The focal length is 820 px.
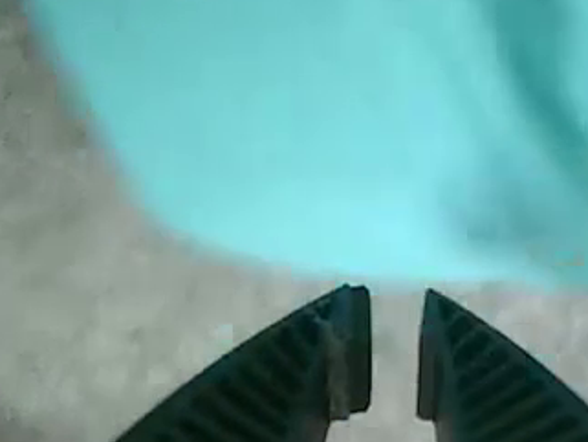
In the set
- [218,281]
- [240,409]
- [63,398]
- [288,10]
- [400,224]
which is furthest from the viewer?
[63,398]

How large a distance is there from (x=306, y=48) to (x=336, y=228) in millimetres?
41

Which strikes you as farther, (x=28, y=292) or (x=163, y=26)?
(x=28, y=292)

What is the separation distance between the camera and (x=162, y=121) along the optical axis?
17.2cm

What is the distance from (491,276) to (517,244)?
10mm

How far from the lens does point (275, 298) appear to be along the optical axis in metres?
0.193

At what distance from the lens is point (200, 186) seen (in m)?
0.179

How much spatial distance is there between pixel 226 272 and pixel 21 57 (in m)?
0.061

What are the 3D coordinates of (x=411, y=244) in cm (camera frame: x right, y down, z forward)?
(2.5, 0.5, 17.5)

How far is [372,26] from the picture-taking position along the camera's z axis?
148mm

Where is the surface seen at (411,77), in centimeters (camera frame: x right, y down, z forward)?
(2.2, -2.7, 15.2)

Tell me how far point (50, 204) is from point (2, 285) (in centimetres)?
3.1

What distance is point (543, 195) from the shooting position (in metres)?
0.159

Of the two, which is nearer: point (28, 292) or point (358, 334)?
point (358, 334)

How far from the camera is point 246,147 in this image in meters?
0.170

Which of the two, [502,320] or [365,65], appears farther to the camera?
[502,320]

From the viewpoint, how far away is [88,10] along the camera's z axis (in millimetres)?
161

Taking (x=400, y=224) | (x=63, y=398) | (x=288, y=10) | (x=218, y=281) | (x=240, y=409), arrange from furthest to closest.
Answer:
(x=63, y=398) > (x=218, y=281) > (x=400, y=224) > (x=288, y=10) > (x=240, y=409)

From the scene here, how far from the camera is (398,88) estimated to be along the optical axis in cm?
15.4

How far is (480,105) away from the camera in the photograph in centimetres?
15.1

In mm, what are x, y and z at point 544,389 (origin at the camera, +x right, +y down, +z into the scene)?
(32, 22, 105)

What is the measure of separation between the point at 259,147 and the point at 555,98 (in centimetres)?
6.0
